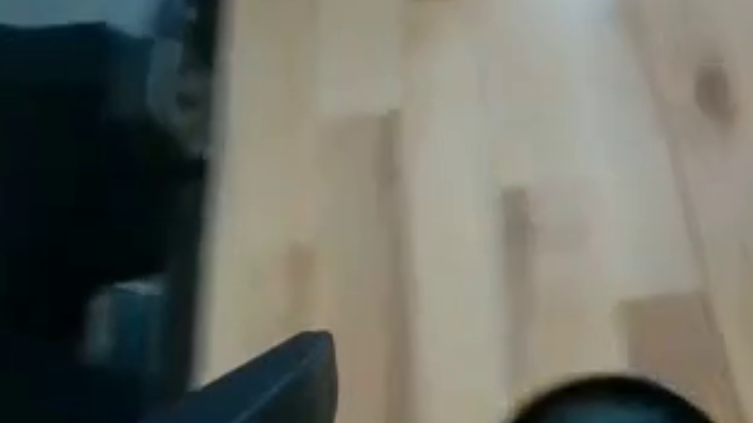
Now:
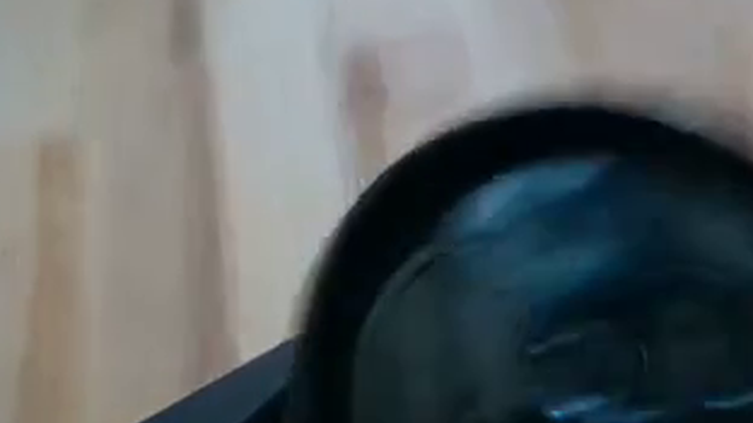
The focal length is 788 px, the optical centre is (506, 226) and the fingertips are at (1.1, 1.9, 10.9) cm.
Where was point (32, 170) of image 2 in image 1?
[283, 265]
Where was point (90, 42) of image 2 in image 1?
[323, 171]
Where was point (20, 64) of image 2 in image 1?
[276, 184]
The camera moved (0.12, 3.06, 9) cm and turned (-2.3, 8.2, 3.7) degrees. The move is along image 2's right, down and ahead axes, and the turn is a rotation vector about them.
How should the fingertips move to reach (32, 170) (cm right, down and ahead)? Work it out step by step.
Same point in image 1: (283, 265)
Lens distortion: small
With the camera's turn undone = (283, 265) rotated by (2.3, -8.2, -3.7) degrees = (158, 253)
Disparity in x = 158 - 32 = 126 px
Pixels from centre = 158 - 506 = -348 px
Depth = (focal length * move right - pixels from centre * move ahead) / disparity = (788 * 0.12 - (-348) * 9) / 126 = (94.56 - (-3132)) / 126 = 3226.56 / 126 = 25.6 cm
Right of the camera: about -15.6 cm
Down from the camera: about -1.8 cm
From the fingertips = (right, down, depth) - fingertips = (-15.6, -1.8, 25.6) - (1.1, 1.9, 10.9) = (-16.7, -3.7, 14.7) cm
If I closed now, would that point be between the fingertips? no
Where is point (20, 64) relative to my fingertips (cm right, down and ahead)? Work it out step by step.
Same point in image 1: (276, 184)
Lens distortion: small
With the camera's turn undone = (276, 184) rotated by (2.3, -8.2, -3.7) degrees = (143, 169)
Disparity in x = 143 - 20 = 123 px
Pixels from centre = 143 - 506 = -363 px
Depth = (focal length * move right - pixels from centre * move ahead) / disparity = (788 * 0.12 - (-363) * 9) / 123 = (94.56 - (-3267)) / 123 = 3361.56 / 123 = 27.3 cm
Right of the camera: about -17.1 cm
Down from the camera: about -5.7 cm
From the fingertips = (right, down, depth) - fingertips = (-17.1, -5.7, 27.3) - (1.1, 1.9, 10.9) = (-18.2, -7.6, 16.4) cm
If I closed now, would that point be between the fingertips? no
